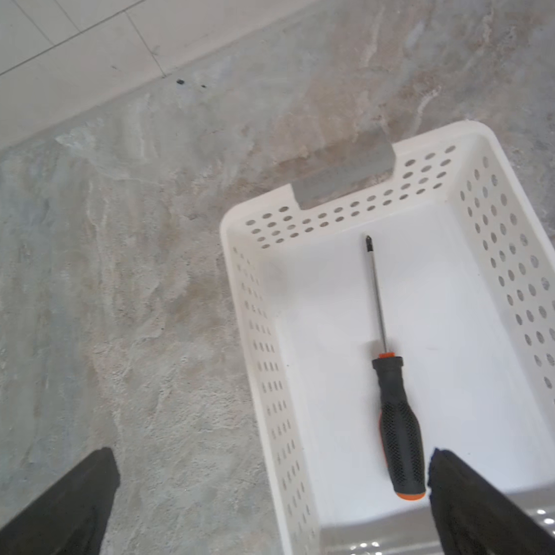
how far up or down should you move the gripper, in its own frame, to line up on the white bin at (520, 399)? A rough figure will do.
down by 5 inches
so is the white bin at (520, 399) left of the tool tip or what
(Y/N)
N
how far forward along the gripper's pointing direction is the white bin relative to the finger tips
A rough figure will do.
5 inches
